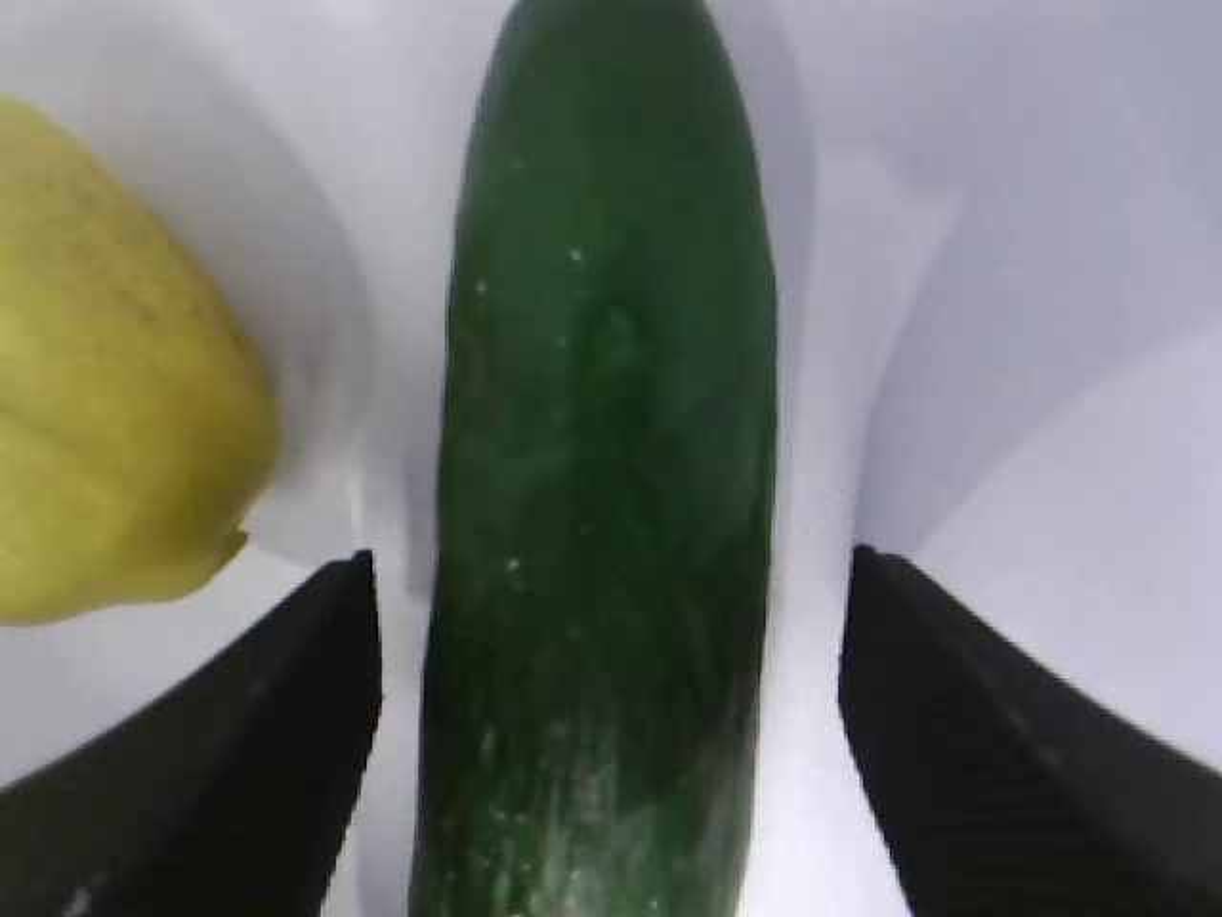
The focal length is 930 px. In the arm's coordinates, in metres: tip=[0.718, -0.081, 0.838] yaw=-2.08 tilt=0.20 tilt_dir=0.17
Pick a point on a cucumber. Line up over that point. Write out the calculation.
Cucumber: at (602, 480)
Going straight down, the gripper lands at: (606, 621)
Gap right in the picture ≈ 0.001 m
Gap up in the picture ≈ 0.025 m
Picture right, in the arm's axes = (cos(yaw), sin(yaw)) = (cos(-2.08), sin(-2.08)) = (-0.487, -0.873)
Picture up, in the arm's axes = (-sin(yaw), cos(yaw)) = (0.873, -0.487)
Move = gap right × picture right + gap up × picture up = 0.001 × (-0.487, -0.873) + 0.025 × (0.873, -0.487) = (0.021, -0.013) m
Target = tip + move = (0.718, -0.081) + (0.021, -0.013) = (0.739, -0.094) m
Distance to move = √(0.021² + (-0.013)²) = 0.025 m
Lined up to begin with (within 0.02 m)? 0.025 ≥ 0.02, so no
